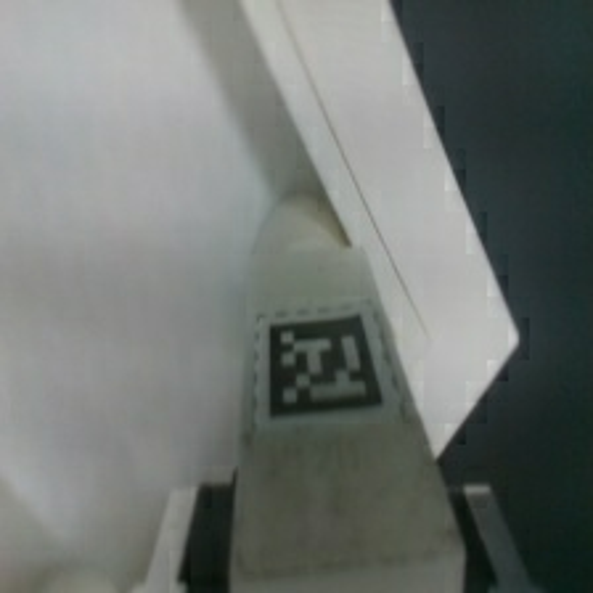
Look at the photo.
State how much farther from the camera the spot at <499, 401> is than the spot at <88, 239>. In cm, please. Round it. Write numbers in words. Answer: three centimetres
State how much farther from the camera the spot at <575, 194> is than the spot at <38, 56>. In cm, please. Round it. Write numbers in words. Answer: three centimetres
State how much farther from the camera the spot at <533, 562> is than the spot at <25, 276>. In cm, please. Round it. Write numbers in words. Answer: five centimetres
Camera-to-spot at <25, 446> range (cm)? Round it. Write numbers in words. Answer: fifteen centimetres
